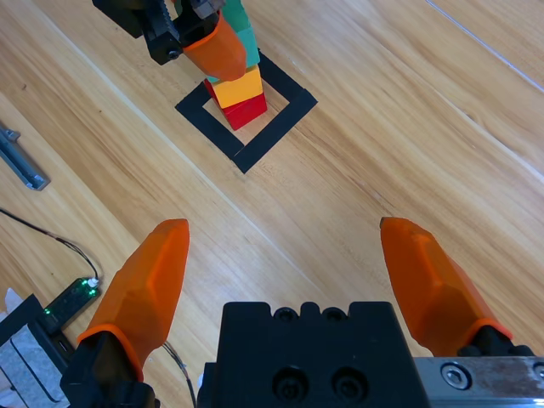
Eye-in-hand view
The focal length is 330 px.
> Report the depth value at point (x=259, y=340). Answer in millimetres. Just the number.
71
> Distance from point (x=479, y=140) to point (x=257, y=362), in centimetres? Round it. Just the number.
33
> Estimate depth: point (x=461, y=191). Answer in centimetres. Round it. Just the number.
31
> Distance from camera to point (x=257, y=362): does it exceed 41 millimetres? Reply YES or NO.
YES
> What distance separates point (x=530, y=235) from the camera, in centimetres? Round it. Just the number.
30
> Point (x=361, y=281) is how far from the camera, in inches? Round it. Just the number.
12
